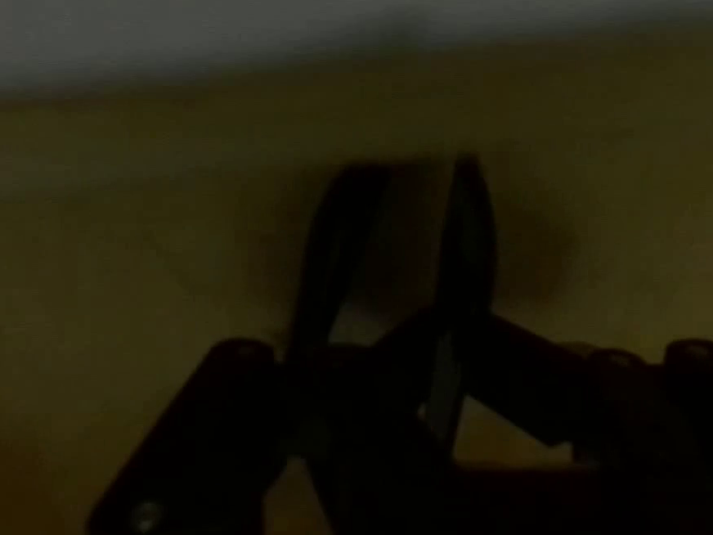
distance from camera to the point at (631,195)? 162 mm
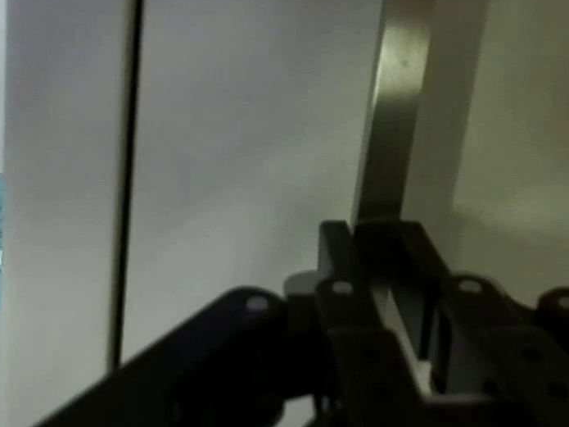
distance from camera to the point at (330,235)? 159 mm
